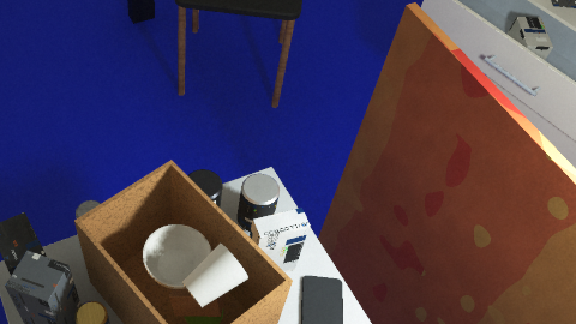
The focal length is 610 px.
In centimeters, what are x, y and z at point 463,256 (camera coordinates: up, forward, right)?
(-18.6, 124.9, 33.9)

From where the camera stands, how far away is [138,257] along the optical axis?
45.78 inches

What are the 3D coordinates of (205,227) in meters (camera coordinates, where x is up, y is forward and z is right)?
(-0.116, 1.071, -0.145)

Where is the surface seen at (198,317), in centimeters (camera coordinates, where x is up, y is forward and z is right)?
(-27.0, 104.0, -15.4)

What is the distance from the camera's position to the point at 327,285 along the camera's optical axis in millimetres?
1185

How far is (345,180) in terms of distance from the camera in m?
1.574

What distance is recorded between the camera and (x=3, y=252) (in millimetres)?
947

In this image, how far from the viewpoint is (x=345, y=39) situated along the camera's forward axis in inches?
110.82

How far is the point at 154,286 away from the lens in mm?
1131

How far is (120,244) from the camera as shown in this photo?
1.094m

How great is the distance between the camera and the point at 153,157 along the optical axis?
2.264 meters

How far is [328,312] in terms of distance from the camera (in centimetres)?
115.0
